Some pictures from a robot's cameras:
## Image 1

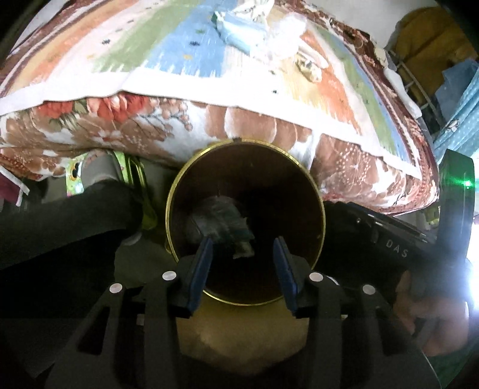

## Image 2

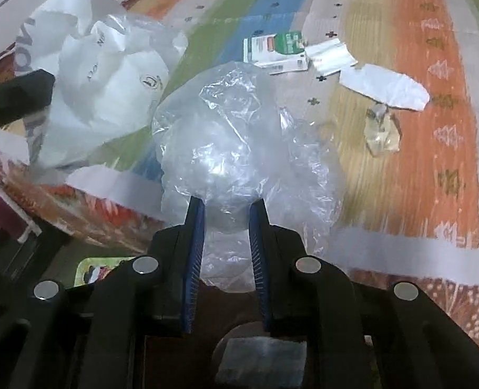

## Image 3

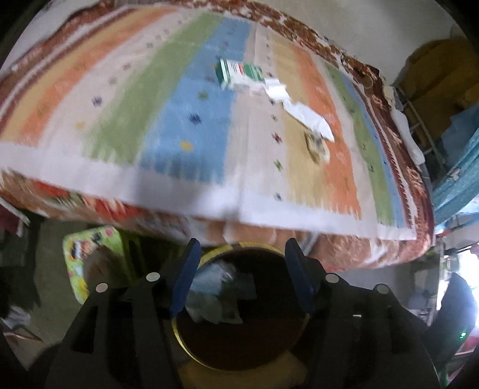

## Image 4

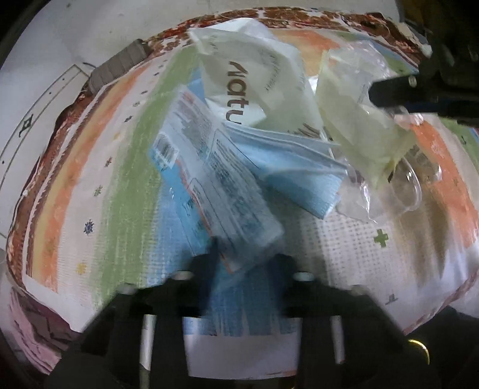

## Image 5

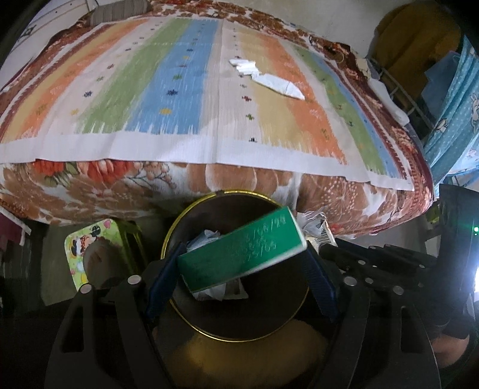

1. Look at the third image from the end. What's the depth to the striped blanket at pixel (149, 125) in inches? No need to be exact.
9
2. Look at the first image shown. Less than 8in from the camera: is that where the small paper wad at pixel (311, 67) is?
Nope.
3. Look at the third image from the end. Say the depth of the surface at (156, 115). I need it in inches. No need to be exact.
10
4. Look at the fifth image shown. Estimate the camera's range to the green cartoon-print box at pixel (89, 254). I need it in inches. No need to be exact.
13
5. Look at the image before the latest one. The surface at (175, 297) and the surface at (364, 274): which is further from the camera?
surface at (364, 274)
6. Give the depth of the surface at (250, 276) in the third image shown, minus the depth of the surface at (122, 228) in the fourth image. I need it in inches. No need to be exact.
10
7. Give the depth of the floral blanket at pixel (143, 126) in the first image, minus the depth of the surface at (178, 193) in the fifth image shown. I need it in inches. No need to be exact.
-2
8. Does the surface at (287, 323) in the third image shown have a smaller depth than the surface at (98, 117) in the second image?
Nope.
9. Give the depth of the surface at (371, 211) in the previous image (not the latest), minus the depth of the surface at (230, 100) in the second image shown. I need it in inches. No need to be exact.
1
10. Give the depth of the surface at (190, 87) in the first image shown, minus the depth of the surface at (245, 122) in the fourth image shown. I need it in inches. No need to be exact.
3
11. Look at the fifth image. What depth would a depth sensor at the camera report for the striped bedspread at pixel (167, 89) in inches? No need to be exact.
11
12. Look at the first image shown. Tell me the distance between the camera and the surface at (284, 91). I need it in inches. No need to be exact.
10
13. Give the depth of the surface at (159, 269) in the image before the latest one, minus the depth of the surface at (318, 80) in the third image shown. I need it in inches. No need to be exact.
-14
